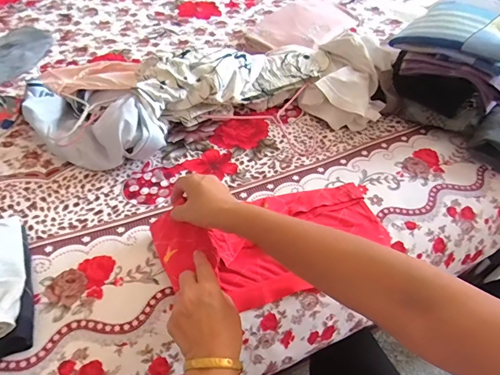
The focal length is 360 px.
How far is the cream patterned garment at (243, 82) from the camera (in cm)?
69.9
